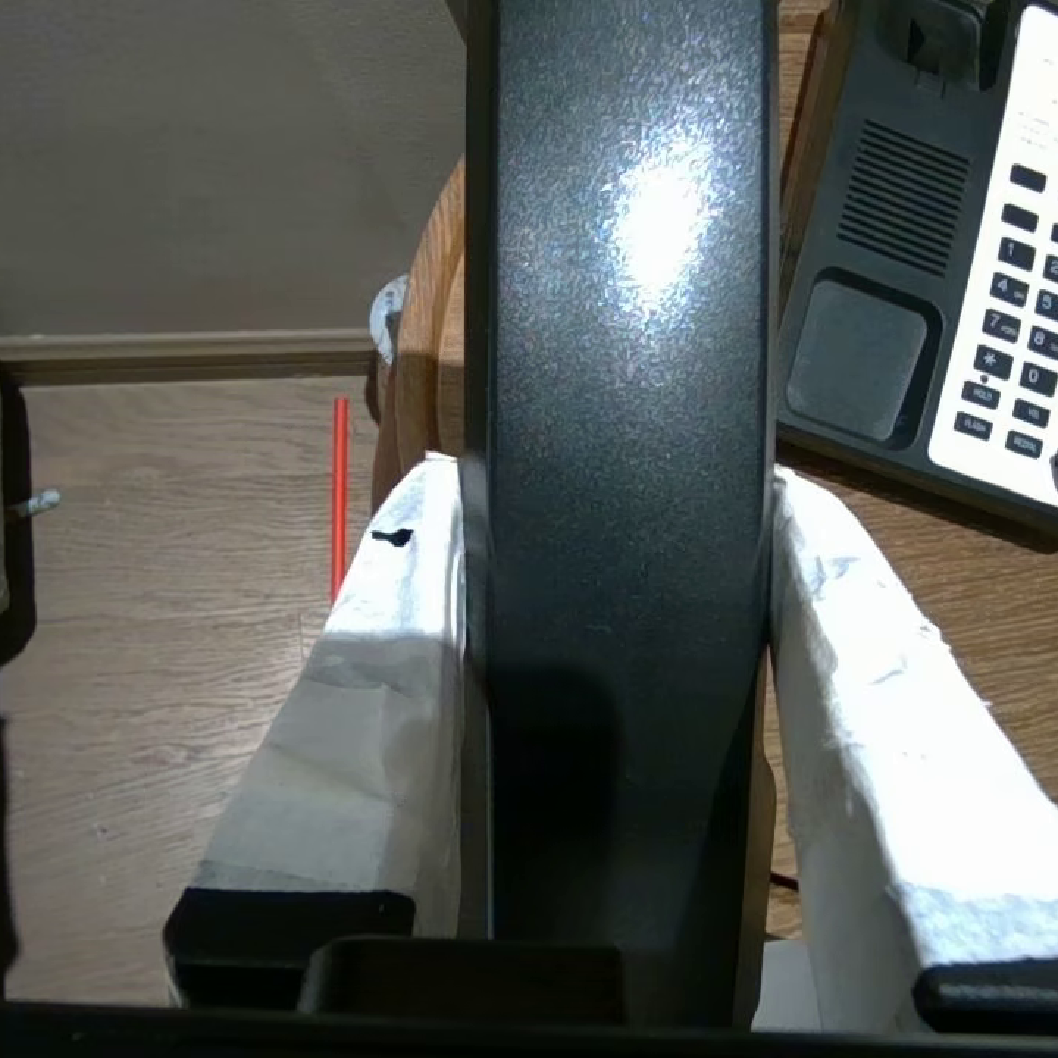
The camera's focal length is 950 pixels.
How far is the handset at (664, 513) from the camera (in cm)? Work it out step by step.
Actual span ≈ 2.6 cm
Edge pixels: (490, 513), (764, 513)
Span in pixels = 764 − 490 = 274 px
Distance from the camera = focal length × actual span ÷ span in pixels = 950 × 2.6 ÷ 274 = 9.0 cm
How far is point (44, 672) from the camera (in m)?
0.873
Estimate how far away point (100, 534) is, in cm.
91.8
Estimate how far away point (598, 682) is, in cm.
9.2
